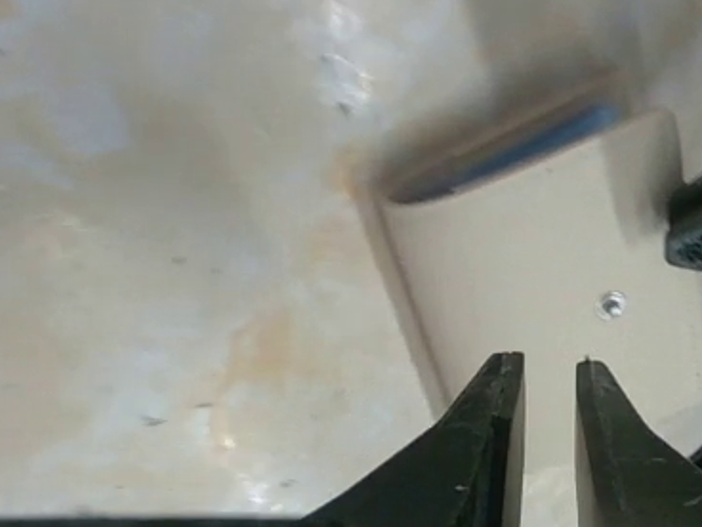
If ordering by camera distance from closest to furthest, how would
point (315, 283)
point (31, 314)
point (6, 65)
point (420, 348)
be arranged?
1. point (6, 65)
2. point (31, 314)
3. point (315, 283)
4. point (420, 348)

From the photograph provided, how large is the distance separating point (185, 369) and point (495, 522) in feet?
0.399

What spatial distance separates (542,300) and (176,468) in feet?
0.324

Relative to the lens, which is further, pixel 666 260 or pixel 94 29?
pixel 666 260

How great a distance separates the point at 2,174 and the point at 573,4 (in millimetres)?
132

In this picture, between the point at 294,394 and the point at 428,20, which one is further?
the point at 294,394

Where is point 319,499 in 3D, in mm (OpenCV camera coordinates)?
(-8, 67, 241)

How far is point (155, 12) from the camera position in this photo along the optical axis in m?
0.164

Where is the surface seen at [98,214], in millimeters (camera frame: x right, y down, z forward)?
(-48, -9, 177)

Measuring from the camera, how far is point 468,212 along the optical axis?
194 millimetres

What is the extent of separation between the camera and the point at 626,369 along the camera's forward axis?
0.229 metres

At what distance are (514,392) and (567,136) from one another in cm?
10.7

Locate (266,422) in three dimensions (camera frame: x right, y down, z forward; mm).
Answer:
(-20, 41, 219)

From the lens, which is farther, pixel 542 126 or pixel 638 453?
pixel 542 126

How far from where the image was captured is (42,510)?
0.202 m

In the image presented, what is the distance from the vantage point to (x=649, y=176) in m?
0.197

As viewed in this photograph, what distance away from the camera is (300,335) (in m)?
0.212

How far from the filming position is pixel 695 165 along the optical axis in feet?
0.826

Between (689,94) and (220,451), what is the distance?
0.167 m

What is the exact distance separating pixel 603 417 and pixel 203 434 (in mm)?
127

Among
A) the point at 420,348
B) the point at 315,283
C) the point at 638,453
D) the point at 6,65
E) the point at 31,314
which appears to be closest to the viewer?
the point at 638,453

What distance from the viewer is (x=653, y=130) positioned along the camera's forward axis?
7.52 inches

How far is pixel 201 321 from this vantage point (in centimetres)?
19.8
